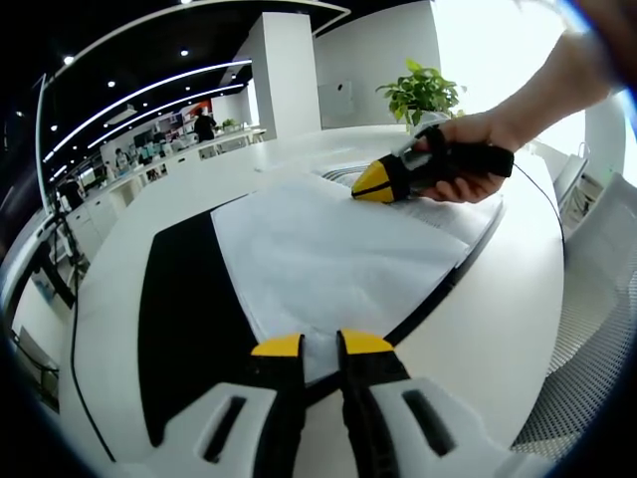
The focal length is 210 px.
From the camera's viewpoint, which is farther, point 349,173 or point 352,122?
point 352,122

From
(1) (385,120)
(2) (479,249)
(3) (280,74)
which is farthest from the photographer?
(1) (385,120)

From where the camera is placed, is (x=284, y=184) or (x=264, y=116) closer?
(x=284, y=184)

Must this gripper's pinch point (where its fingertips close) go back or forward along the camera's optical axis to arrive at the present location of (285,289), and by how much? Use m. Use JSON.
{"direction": "forward", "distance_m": 0.041}

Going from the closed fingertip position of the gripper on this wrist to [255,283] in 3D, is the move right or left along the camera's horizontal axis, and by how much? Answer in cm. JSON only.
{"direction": "left", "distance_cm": 5.8}

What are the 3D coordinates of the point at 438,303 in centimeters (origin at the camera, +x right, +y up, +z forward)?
(8.5, -4.7, 13.0)

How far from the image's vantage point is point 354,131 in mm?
965

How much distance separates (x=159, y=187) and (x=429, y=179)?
2.615ft

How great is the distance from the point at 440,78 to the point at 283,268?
0.97 meters

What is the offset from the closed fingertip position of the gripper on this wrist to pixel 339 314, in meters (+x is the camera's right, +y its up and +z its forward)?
(0.009, 0.008, 0.017)

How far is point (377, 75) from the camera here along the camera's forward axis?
2210 millimetres

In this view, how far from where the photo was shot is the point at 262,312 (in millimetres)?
140

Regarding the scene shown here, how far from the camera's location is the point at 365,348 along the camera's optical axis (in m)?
0.08

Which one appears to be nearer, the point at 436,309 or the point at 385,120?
the point at 436,309

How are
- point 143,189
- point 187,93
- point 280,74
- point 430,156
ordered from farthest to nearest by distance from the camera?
point 187,93 > point 280,74 > point 143,189 > point 430,156

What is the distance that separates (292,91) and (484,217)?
294.0cm

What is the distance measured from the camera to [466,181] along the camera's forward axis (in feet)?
0.62

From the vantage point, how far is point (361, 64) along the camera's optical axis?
7.540 feet

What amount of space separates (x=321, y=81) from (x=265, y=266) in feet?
13.40

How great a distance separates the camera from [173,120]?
3276mm

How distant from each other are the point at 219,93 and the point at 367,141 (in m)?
6.80

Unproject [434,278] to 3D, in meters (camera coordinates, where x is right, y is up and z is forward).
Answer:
(0.088, -0.030, 0.143)

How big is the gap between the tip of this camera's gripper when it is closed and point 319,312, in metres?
0.02

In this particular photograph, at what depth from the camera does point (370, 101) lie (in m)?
2.53

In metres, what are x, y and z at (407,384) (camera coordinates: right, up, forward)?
(0.030, -0.050, 0.055)

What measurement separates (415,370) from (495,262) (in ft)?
0.45

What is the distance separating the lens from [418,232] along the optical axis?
188 millimetres
